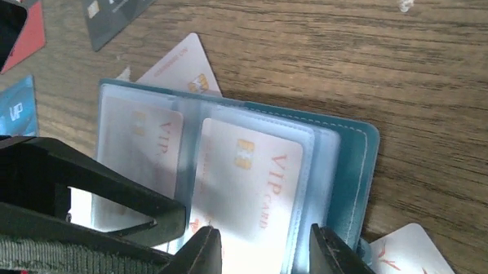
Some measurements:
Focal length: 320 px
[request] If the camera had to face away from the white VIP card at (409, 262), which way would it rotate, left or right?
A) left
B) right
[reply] A)
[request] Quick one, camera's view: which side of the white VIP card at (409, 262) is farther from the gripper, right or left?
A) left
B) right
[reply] B)
